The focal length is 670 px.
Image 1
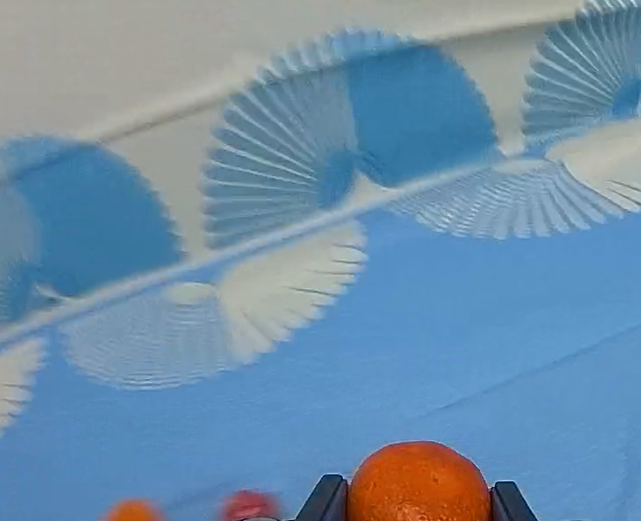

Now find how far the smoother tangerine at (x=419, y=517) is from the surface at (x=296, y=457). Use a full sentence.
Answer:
The straight-line distance between the surface at (x=296, y=457) and the smoother tangerine at (x=419, y=517) is 25.1 centimeters.
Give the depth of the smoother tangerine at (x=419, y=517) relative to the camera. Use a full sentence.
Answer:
The depth at the smoother tangerine at (x=419, y=517) is 12.2 centimeters.
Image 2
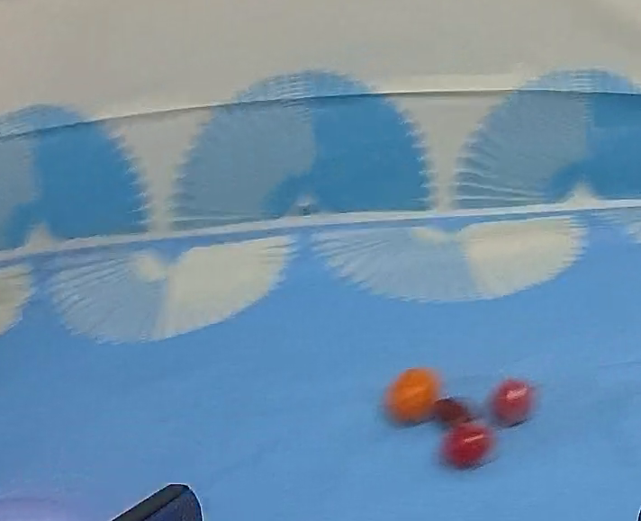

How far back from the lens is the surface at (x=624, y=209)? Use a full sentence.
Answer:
Judging by eye, the surface at (x=624, y=209) is 69.6 centimeters from the camera.
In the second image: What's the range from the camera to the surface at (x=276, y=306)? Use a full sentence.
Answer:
The surface at (x=276, y=306) sits 63.1 centimeters from the camera.
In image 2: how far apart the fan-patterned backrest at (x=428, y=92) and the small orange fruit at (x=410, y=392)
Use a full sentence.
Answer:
As the crow flies, the fan-patterned backrest at (x=428, y=92) to the small orange fruit at (x=410, y=392) is 35.8 centimeters.
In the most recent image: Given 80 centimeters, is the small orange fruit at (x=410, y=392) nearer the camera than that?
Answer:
Yes
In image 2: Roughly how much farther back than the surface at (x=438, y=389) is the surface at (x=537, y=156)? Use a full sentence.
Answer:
Depth-wise, the surface at (x=537, y=156) exceeds the surface at (x=438, y=389) by 21.5 centimeters.
